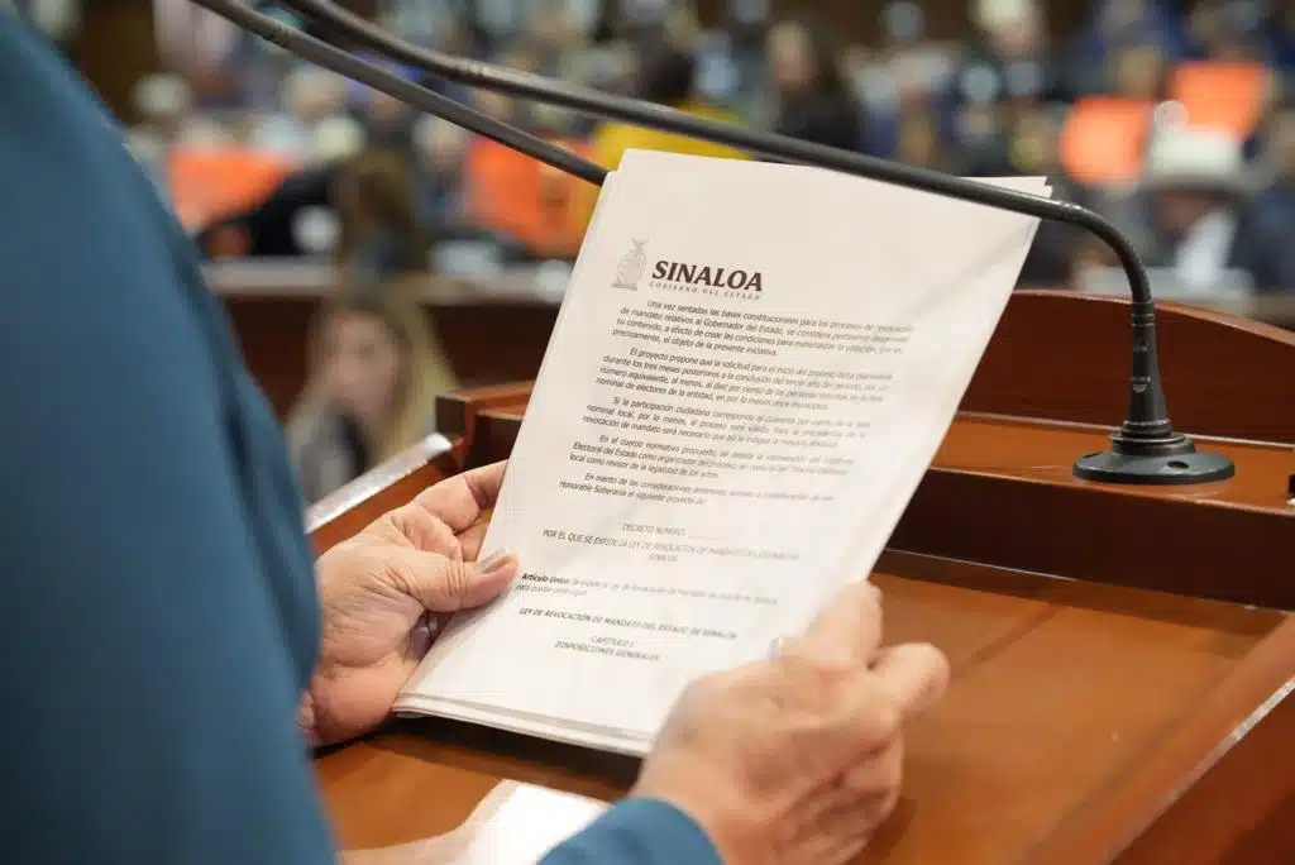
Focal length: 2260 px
What size is the microphone base along its longest edge, in metres? Best guess, 0.11 meters.
I'd like the distance from the camera to the microphone base. Give it in metres. Approximately 1.54 meters.
